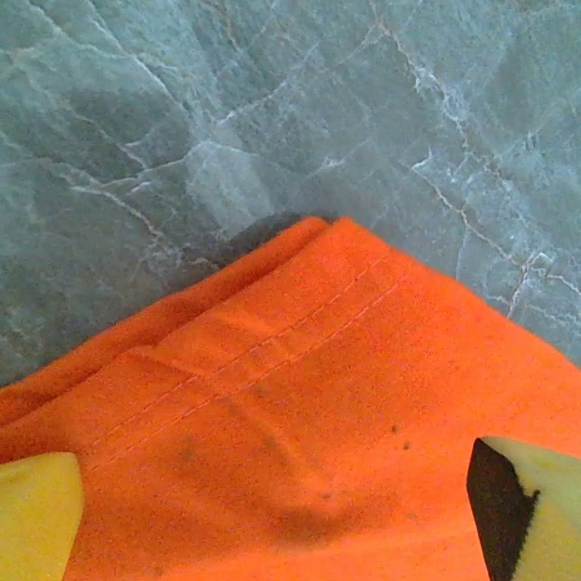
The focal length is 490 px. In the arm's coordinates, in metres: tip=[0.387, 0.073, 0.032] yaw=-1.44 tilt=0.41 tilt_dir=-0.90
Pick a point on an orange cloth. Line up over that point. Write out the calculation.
Orange cloth: pixel (277, 423)
Spot straight below the gripper: (257, 437)
Error right in the image ≈ 0.004 m
Error up in the image ≈ 0.002 m
Image right, in the arm's axes = (cos(yaw), sin(yaw)) = (cos(-1.44), sin(-1.44)) = (0.130, -0.991)
Image up, in the arm's axes = (-sin(yaw), cos(yaw)) = (0.991, 0.130)
Move = error right × image right + error up × image up = 0.004 × (0.130, -0.991) + 0.002 × (0.991, 0.130) = (0.003, -0.004) m
Target = tip + move = (0.387, 0.073) + (0.003, -0.004) = (0.390, 0.069) m
Length of the move = √(0.003² + (-0.004)²) = 0.005 m
Lined up before moving (within 0.02 m)? 0.005 < 0.02, so yes
